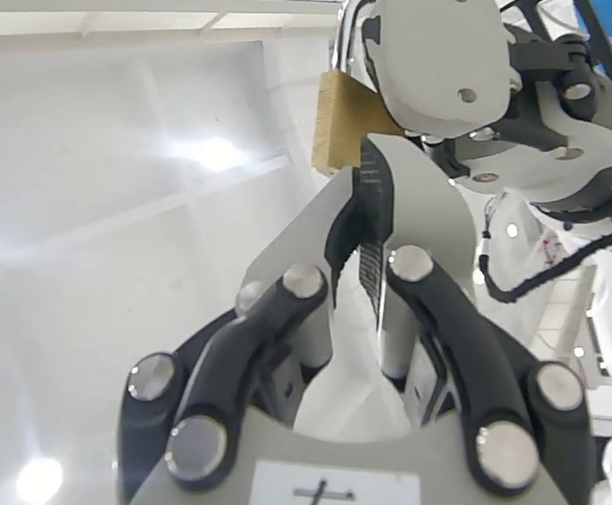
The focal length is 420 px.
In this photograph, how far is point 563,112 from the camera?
160 millimetres

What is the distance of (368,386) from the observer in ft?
12.882

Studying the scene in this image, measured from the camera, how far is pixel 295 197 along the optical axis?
3745 millimetres

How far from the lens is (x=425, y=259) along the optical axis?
99 mm
